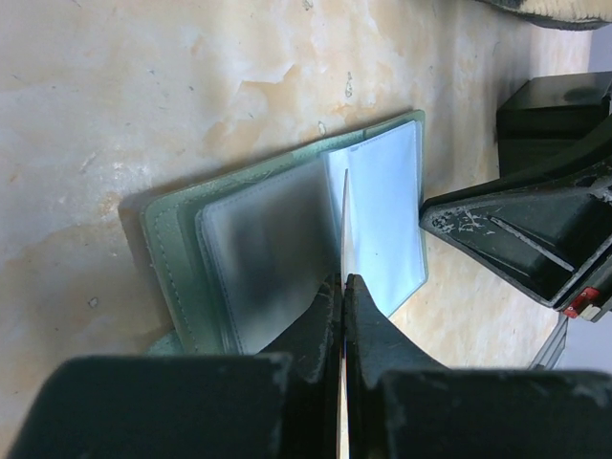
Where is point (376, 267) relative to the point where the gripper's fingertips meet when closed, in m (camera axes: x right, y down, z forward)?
(0.020, -0.001, 0.050)

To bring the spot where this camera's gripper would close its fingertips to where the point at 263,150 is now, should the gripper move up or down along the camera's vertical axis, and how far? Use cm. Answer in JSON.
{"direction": "up", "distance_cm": 4.7}

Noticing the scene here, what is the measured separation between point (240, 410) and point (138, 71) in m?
0.107

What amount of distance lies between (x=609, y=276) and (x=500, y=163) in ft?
0.550

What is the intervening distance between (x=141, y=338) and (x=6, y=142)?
0.198ft

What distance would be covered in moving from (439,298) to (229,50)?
214mm

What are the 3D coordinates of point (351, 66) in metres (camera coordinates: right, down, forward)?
(0.020, -0.070, 0.177)

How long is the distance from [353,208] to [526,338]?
0.443 metres

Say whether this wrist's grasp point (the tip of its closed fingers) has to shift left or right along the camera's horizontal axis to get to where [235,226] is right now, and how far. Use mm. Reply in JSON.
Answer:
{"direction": "left", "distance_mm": 36}

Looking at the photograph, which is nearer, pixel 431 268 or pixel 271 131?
pixel 271 131

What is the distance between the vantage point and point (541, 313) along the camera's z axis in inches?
21.75

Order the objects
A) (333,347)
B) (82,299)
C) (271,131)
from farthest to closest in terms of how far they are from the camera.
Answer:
(271,131)
(82,299)
(333,347)

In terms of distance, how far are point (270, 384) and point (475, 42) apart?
0.976 feet

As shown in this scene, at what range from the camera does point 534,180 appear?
0.201 m

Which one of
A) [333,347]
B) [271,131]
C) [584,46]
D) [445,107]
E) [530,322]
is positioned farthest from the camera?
[584,46]

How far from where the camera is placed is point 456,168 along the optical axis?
0.272 m

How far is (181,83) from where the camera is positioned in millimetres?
122

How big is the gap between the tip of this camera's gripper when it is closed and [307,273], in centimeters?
2.2

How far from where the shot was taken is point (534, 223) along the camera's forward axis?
19.7 centimetres

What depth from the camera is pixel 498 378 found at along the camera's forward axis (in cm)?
3.1

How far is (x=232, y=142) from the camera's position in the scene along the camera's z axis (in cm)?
13.8

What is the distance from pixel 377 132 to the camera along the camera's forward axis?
188 millimetres

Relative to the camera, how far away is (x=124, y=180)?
0.115m

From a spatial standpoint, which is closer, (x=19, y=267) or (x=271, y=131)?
(x=19, y=267)

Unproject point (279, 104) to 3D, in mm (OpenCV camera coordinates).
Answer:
(-9, -45, 150)

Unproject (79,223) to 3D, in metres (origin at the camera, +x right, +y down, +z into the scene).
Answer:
(-0.056, -0.002, 0.108)

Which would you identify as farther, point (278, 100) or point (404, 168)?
point (404, 168)
